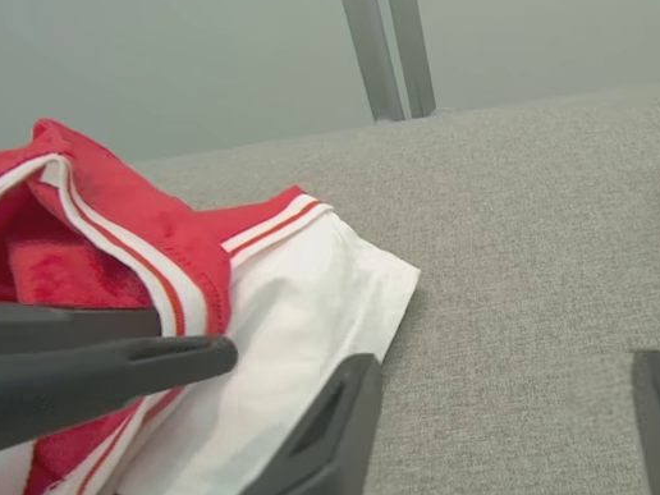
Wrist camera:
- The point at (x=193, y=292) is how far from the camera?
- 21.4 centimetres
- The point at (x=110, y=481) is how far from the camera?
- 20.0 centimetres
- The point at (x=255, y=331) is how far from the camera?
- 22.5 centimetres
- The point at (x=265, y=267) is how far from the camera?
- 24.0 centimetres
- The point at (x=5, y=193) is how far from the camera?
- 24.5 centimetres
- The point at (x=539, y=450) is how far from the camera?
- 19.4 centimetres
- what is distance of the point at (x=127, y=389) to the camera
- 16.4 centimetres
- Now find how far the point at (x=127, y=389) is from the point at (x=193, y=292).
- 5.5 centimetres
